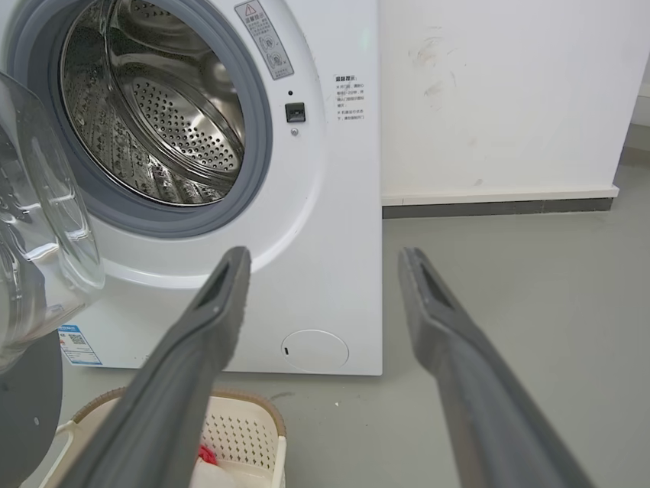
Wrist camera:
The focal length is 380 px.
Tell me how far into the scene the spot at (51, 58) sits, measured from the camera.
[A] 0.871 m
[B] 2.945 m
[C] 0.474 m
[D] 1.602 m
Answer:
C
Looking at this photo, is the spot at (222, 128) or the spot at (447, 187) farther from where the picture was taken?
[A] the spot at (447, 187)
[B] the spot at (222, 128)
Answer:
A
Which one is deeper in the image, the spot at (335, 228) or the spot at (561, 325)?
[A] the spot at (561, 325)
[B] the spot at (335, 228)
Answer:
A
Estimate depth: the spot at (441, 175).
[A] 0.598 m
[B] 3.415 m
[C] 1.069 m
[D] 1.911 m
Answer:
C
